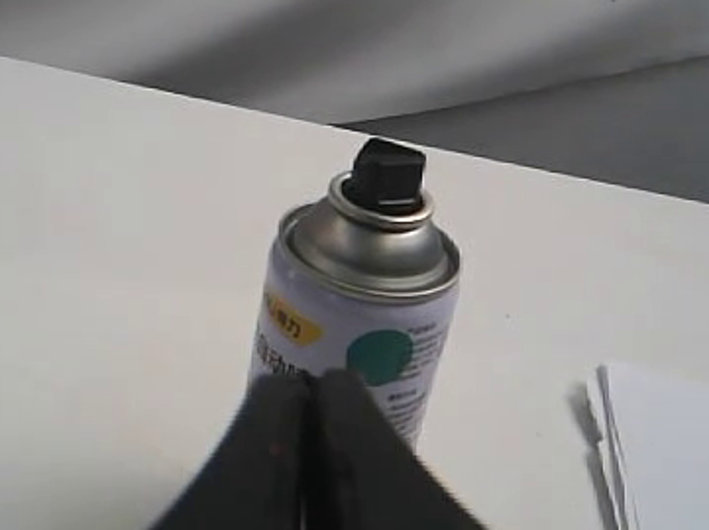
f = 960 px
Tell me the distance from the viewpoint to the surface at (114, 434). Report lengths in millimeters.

391 mm

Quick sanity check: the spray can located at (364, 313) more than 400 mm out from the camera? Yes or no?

no

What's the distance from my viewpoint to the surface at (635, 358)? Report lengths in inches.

20.2 in

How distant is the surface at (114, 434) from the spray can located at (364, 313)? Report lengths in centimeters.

16.3 cm

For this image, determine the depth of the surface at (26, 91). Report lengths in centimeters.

66.3 cm

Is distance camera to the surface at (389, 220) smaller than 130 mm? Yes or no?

no

